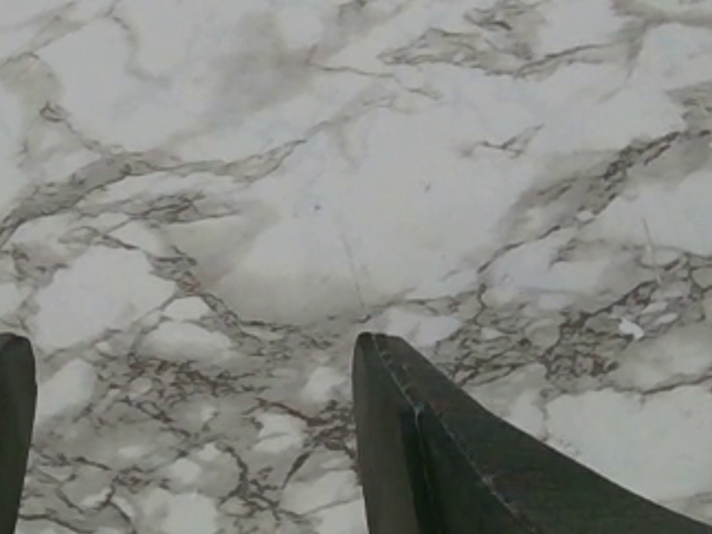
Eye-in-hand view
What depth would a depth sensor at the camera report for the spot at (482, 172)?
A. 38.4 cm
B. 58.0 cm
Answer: A
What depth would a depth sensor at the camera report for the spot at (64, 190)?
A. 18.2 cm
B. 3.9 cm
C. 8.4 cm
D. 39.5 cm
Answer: D
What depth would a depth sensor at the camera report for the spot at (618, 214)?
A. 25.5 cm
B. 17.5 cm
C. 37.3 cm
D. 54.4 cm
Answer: C
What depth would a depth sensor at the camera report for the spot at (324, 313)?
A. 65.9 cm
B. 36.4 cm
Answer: B
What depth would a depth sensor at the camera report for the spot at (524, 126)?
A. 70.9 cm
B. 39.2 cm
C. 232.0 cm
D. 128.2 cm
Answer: B
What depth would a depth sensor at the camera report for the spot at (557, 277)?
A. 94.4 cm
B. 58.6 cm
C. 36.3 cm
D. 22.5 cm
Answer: C
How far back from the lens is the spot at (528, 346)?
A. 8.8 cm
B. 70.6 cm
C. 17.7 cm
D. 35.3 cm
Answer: D
